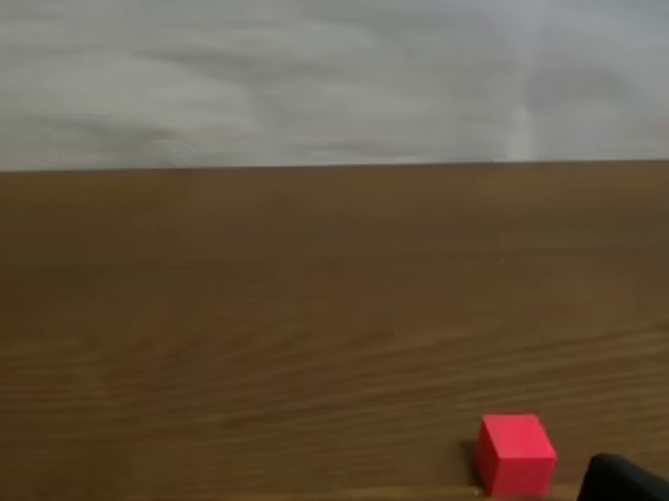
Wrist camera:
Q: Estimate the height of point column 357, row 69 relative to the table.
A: 93 millimetres
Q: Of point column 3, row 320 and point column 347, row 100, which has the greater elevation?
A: point column 347, row 100
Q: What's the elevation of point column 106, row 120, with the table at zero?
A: 49 millimetres
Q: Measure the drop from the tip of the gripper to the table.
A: 175 millimetres
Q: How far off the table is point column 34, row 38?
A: 127 millimetres
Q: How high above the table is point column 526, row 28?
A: 128 millimetres
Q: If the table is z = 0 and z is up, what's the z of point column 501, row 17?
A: 137 millimetres
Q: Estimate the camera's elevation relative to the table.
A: 254 millimetres
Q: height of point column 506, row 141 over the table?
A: 21 millimetres
